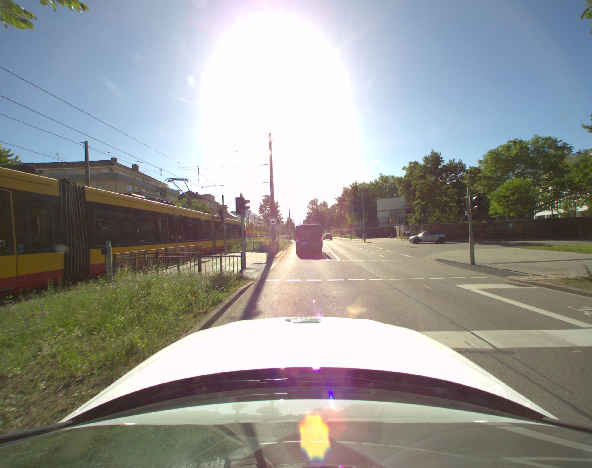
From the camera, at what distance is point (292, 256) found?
1501cm

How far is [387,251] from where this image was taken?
57.5 ft

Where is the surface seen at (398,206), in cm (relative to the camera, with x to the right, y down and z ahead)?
(2218, -577, 4975)

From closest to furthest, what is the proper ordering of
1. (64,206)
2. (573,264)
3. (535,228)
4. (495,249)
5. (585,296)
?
(585,296), (64,206), (573,264), (495,249), (535,228)

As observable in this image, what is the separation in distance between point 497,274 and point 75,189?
14.2 m

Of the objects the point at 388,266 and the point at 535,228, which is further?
the point at 535,228

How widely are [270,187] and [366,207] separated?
50134mm

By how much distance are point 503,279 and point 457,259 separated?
4801 millimetres

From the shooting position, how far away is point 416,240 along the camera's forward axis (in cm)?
2537

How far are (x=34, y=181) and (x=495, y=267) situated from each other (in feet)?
51.7

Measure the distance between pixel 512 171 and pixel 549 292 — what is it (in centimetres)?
5335

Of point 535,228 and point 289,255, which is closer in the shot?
point 289,255

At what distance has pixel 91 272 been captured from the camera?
7.40m

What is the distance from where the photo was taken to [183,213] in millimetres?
13544

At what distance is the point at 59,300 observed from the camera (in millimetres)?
4476

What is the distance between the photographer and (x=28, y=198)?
19.0 feet

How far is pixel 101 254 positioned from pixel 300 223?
11.3 meters

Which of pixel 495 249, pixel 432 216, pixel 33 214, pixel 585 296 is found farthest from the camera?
pixel 432 216

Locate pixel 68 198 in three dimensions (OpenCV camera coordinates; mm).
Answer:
(-7108, -1047, 6789)

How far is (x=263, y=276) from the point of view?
26.1 feet

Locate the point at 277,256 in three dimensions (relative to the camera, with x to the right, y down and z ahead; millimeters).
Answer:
(-1496, 1580, 14760)

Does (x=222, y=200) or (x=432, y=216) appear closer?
(x=222, y=200)

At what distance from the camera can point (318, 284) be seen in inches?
266
